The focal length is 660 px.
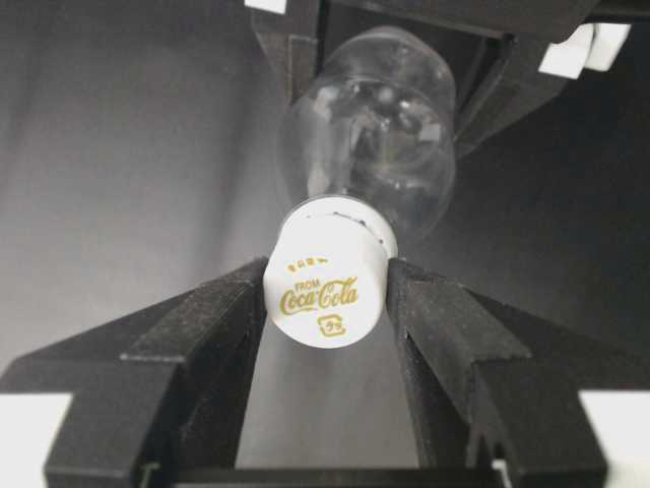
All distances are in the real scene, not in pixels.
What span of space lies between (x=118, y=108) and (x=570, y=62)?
0.782 feet

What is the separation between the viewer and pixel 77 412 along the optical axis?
79 millimetres

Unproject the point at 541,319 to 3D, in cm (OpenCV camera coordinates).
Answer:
(3.5, 1.1, 10.5)

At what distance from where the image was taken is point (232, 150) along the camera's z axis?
0.36 meters

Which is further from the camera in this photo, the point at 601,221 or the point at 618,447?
the point at 601,221

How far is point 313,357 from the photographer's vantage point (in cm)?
40.4

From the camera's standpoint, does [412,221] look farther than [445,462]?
Yes

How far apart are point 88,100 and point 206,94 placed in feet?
0.23

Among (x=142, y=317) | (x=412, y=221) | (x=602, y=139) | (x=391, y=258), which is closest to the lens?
(x=142, y=317)

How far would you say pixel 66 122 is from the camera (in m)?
0.38

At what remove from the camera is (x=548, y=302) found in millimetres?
357

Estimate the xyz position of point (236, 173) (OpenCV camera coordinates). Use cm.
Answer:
(-4.7, -4.4, 36.6)

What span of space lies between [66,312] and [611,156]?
1.111ft

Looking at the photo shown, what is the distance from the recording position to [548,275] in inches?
13.84

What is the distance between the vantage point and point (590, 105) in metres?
0.31

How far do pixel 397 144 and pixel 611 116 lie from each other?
151 millimetres

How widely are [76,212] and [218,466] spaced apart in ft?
1.03

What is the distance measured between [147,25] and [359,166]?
0.631 feet

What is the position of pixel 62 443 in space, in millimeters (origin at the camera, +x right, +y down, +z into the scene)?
(-31, 23, 79)

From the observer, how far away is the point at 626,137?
1.037 ft

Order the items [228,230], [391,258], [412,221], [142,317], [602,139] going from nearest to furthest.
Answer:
[142,317], [391,258], [412,221], [602,139], [228,230]

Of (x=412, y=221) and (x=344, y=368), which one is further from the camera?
(x=344, y=368)

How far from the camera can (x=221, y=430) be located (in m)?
0.12
